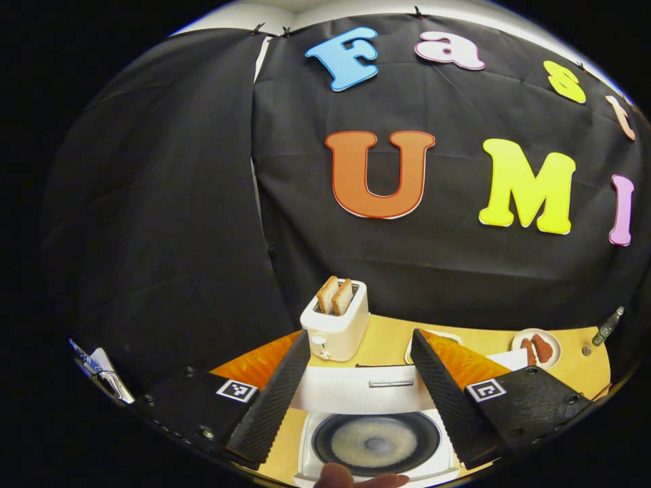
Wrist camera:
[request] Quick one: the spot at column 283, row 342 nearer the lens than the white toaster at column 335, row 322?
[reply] Yes
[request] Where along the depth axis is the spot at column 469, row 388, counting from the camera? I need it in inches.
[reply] The camera is 2.1 inches from the spot at column 469, row 388.
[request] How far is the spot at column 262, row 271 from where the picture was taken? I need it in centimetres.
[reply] Roughly 77.8 centimetres.
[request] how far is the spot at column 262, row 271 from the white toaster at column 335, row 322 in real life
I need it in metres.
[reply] I get 0.434 metres.
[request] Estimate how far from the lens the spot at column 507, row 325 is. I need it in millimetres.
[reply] That's 522 millimetres.
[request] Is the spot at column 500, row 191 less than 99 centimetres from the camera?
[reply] Yes
